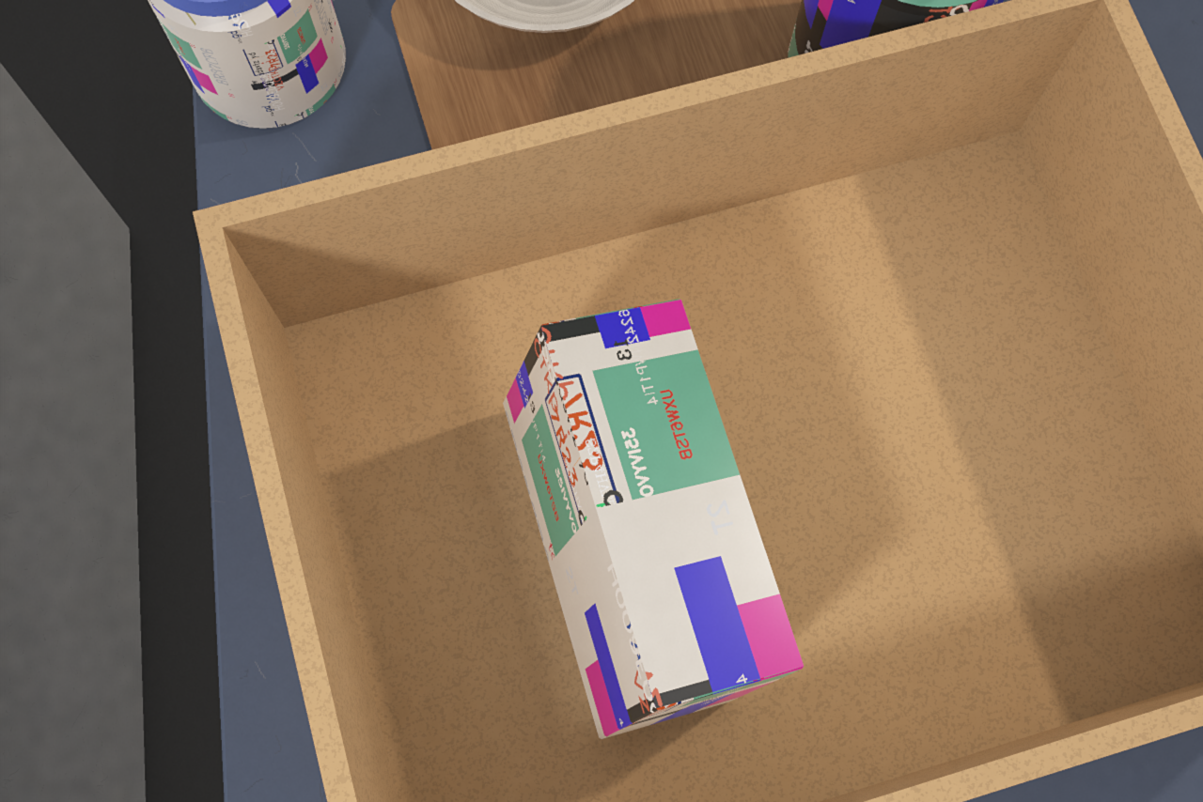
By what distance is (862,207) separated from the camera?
677mm

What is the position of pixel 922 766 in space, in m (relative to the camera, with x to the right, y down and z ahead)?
(0.141, 0.161, 0.599)

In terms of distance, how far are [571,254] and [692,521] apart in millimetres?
186

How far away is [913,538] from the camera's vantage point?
2.062ft

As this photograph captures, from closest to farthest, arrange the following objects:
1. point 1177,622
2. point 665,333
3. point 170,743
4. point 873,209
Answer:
point 665,333, point 1177,622, point 873,209, point 170,743

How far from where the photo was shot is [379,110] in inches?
27.28

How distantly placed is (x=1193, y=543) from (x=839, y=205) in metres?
0.230

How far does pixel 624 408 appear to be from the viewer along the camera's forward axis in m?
0.544

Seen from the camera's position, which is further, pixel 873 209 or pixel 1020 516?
pixel 873 209

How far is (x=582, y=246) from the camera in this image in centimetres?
66.7

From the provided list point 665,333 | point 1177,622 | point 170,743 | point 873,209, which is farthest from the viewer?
point 170,743

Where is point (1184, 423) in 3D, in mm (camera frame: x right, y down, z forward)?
(261, 10, 609)

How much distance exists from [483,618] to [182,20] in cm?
29.7

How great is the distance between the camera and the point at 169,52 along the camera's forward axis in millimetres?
1470

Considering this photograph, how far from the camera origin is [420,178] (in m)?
0.553

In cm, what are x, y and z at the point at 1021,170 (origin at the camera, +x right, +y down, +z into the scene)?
(21.1, -11.6, 68.4)

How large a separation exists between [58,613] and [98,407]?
229mm

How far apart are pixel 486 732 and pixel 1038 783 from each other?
0.803ft

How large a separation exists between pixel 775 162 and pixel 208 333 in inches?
11.17

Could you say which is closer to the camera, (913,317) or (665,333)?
(665,333)

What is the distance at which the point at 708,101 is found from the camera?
56.3 cm

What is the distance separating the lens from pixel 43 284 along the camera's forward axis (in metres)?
1.137
